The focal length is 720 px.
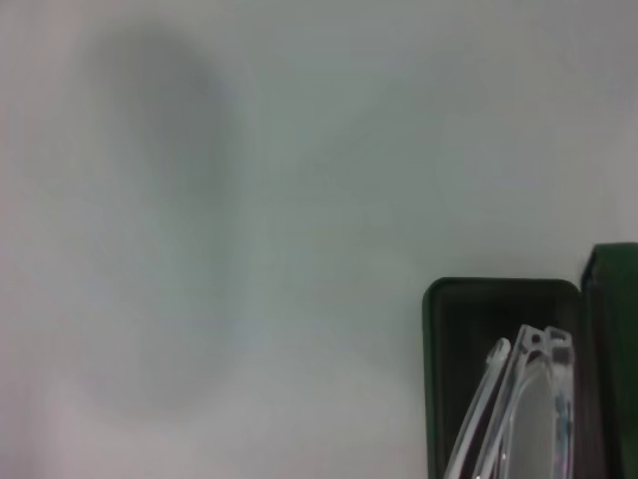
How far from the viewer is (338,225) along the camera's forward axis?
0.33m

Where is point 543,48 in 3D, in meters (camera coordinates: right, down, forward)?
(0.113, -0.096, 0.363)

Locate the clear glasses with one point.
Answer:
(520, 426)

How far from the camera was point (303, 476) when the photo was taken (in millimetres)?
298

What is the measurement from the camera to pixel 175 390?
30.5cm

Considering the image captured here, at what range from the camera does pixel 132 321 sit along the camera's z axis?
0.31 meters

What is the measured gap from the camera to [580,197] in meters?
0.34

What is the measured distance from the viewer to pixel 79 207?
1.066 feet

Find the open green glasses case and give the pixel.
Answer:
(500, 306)

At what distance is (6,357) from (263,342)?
0.11 meters

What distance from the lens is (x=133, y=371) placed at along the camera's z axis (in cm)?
30.6

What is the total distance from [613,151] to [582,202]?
0.103 feet

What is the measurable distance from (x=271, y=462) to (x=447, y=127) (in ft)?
0.57

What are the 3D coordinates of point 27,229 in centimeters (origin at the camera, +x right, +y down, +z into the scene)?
(-12.8, -0.4, 32.0)

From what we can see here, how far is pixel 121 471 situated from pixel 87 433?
2.1cm

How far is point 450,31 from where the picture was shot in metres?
0.36
